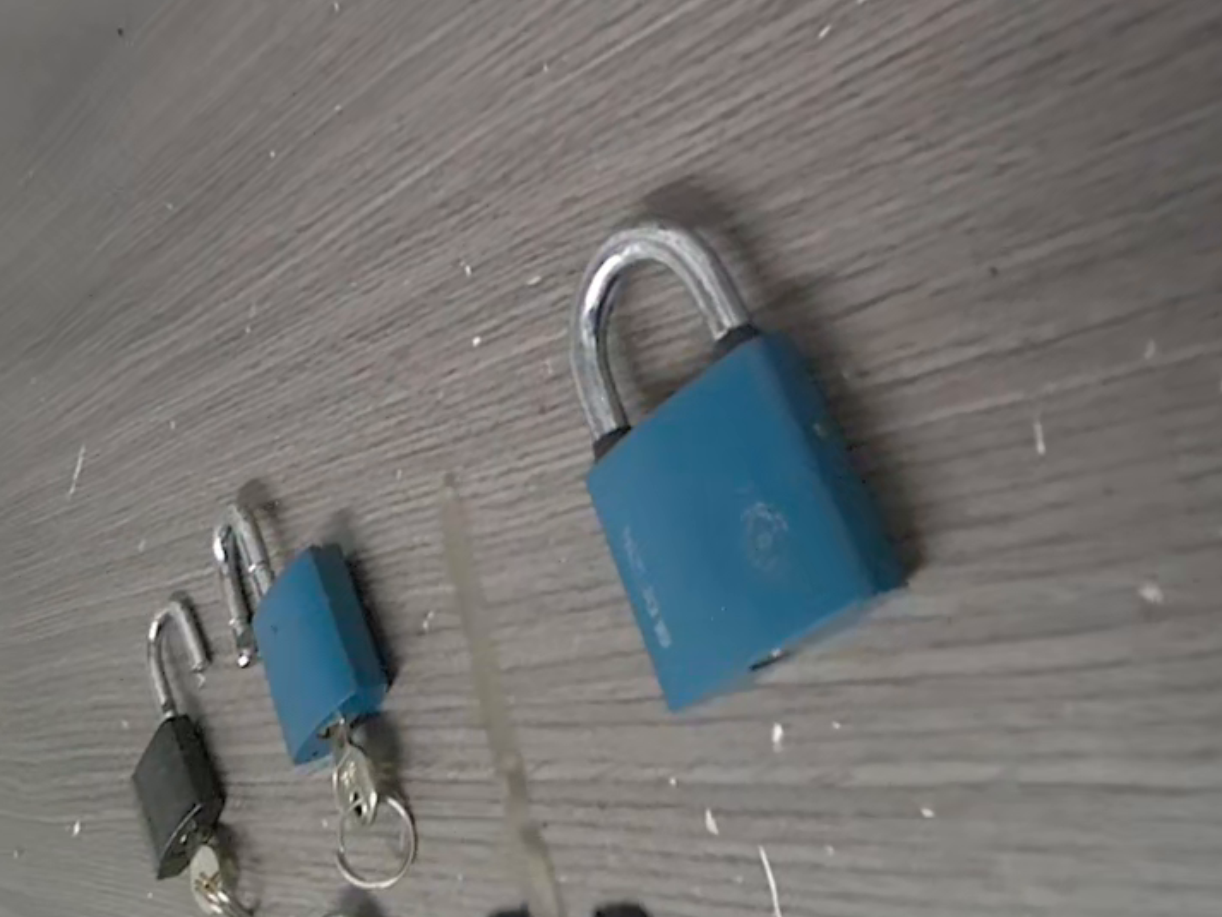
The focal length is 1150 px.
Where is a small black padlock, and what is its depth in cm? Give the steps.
Pixel: (175, 777)
Edges: (157, 613), (188, 863)
Apparent size = sqrt((188 - 157)**2 + (863 - 613)**2) = 252 px
Physical size ~ 7.0 cm
Distance = focal length * physical size / apparent size = 1150 * 7.0 / 252 = 31.9 cm
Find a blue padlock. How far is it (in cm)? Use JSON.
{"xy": [288, 619], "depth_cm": 26.9}
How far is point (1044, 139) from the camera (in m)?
0.151
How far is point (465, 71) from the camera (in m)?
0.247
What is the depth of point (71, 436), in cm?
42.0
